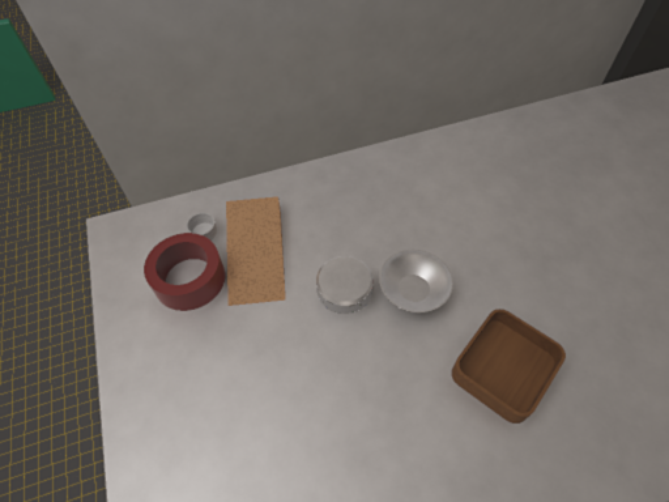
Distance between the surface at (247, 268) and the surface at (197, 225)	131 mm
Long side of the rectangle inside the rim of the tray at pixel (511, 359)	114 mm
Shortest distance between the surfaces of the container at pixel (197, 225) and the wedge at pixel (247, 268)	19 mm
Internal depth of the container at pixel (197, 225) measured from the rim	22 mm
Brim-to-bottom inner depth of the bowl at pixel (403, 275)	25 mm
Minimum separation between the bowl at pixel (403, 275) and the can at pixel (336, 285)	9 mm
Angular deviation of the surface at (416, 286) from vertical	90 degrees
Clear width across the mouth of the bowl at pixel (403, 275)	105 mm
